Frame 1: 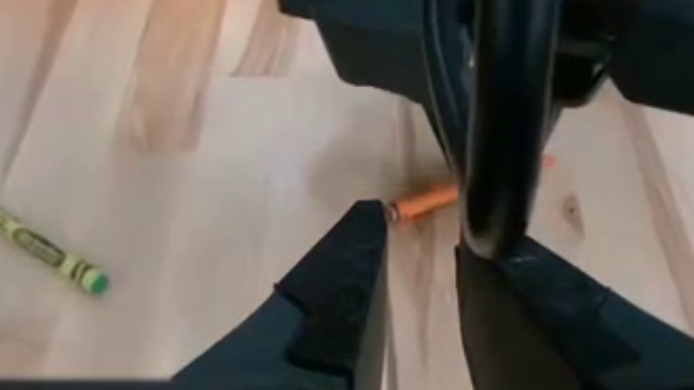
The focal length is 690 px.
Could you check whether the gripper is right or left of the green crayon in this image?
Right.
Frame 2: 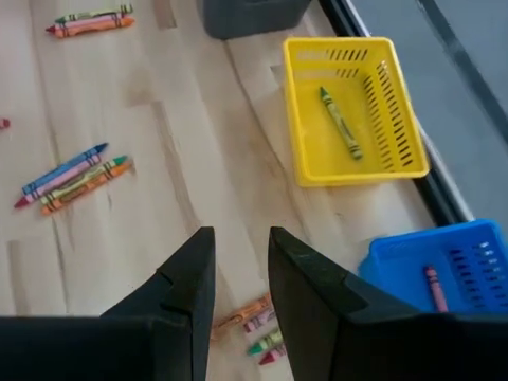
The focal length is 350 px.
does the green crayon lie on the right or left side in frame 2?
Right.
